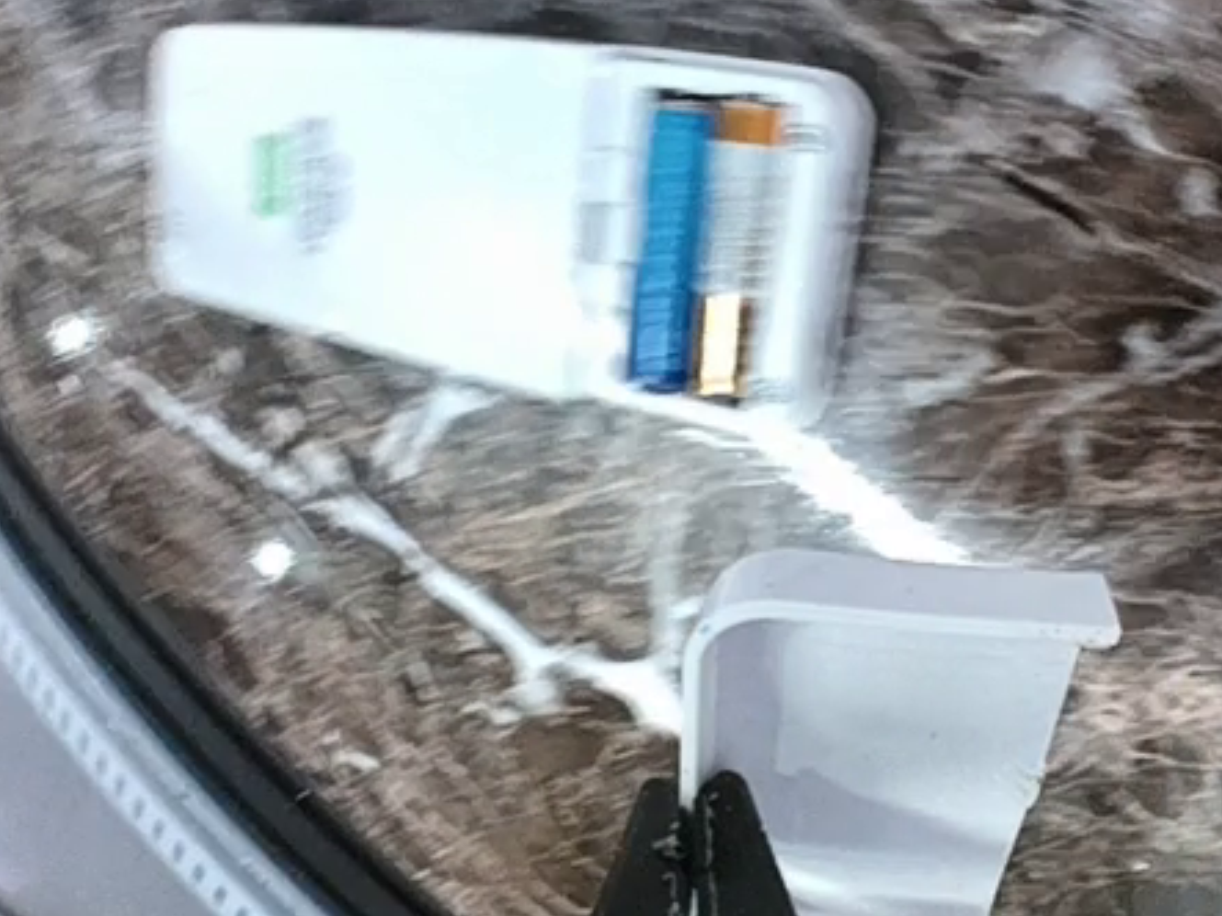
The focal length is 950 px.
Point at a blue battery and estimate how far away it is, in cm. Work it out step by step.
Pixel: (663, 332)
Endpoints: (657, 393), (682, 104)
Size in pixels = √((682 - 657)² + (393 - 104)²) = 290 px
Physical size ≈ 4.2 cm
Distance from the camera = focal length · physical size / size in pixels = 950 · 4.2 / 290 = 13.8 cm
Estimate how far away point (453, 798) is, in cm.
20.4
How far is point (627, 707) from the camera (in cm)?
17.6
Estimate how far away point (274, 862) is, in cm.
24.6
